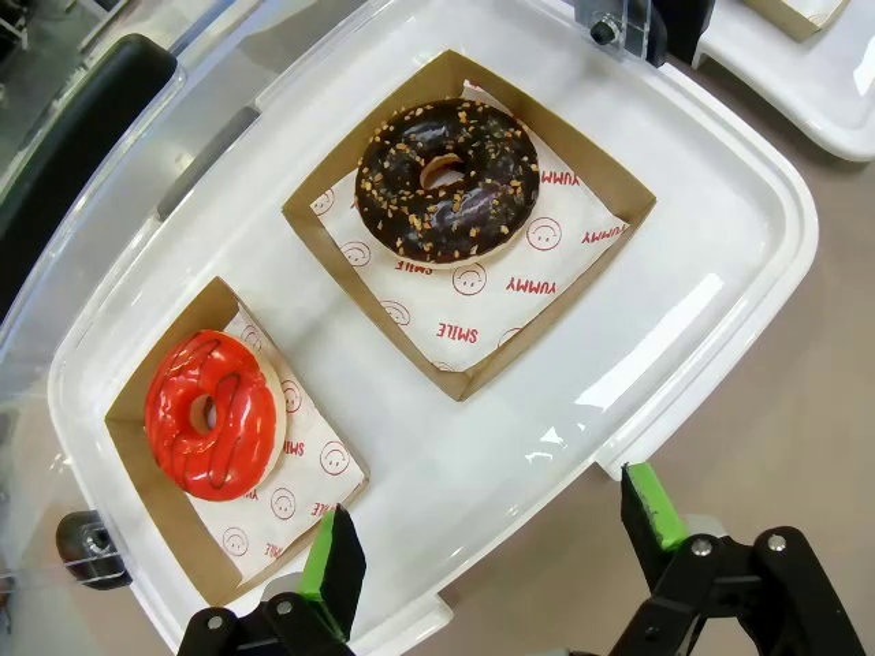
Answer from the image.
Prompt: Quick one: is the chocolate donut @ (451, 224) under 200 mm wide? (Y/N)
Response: Y

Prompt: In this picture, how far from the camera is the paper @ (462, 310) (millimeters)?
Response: 250 mm from the camera.

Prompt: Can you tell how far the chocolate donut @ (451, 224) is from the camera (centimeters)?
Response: Maybe 22.5 cm.

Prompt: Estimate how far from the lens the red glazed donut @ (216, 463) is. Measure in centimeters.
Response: It's 23.9 cm away.

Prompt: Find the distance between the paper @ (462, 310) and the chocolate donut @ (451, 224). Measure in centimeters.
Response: My estimate is 4.7 cm.

